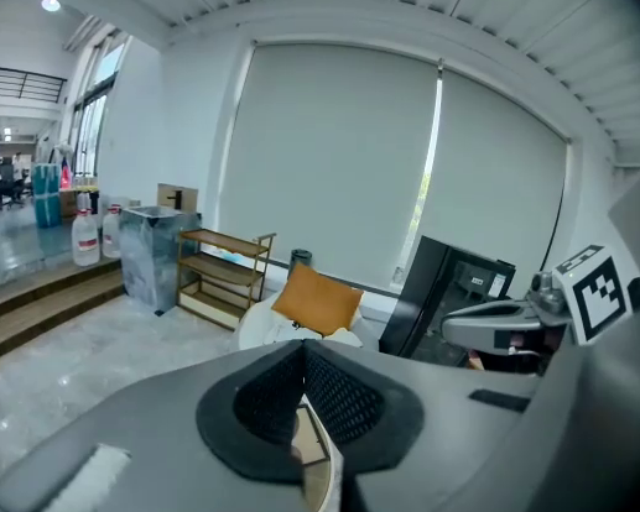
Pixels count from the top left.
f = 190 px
how much further is the spot at pixel (443, 240) than the wooden shelf located at (224, 272) from the cam
(in centimeters) Format: JSON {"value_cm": 20}
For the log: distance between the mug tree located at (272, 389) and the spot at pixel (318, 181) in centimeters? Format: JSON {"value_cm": null}
